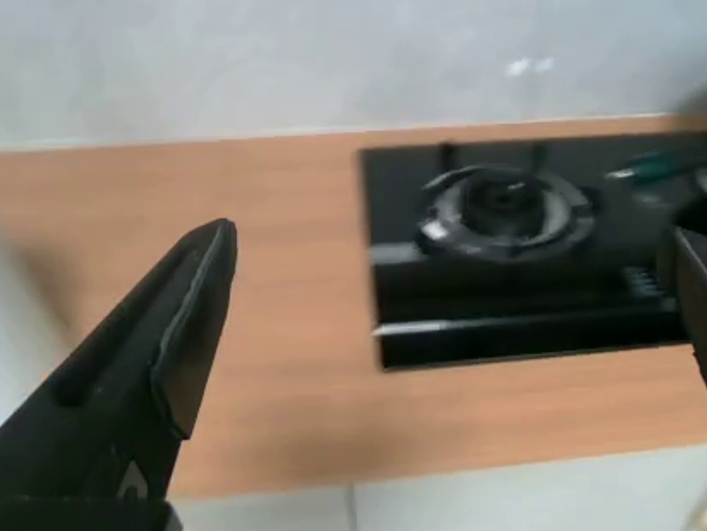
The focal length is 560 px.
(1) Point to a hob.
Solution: (618, 289)
